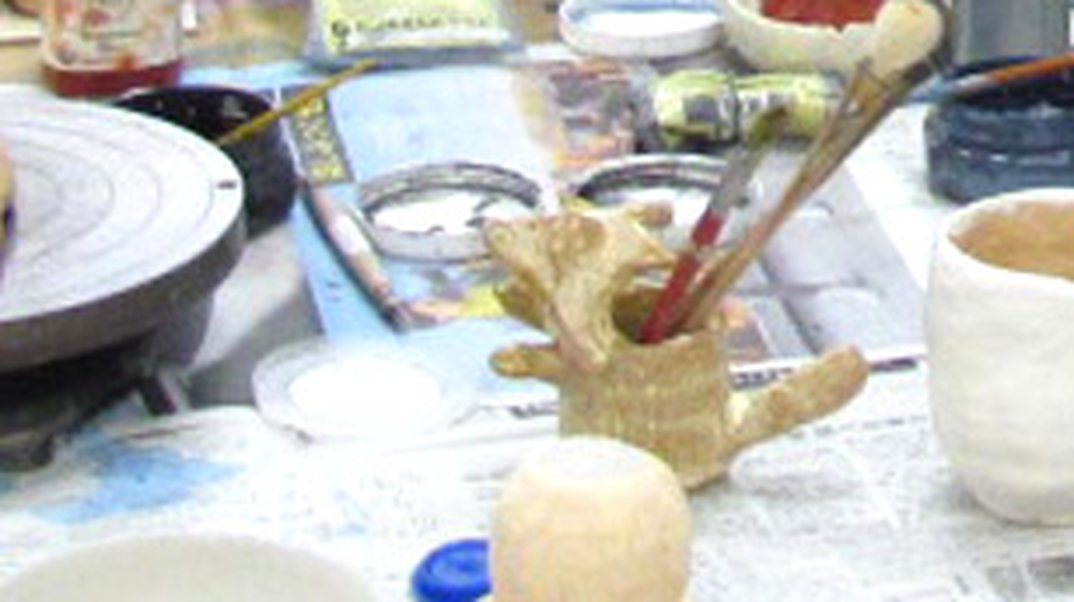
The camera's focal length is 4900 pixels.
Relative to the camera, the white ceramic cup at pixel column 1051, row 351 sits at a depth of 5.0 ft.
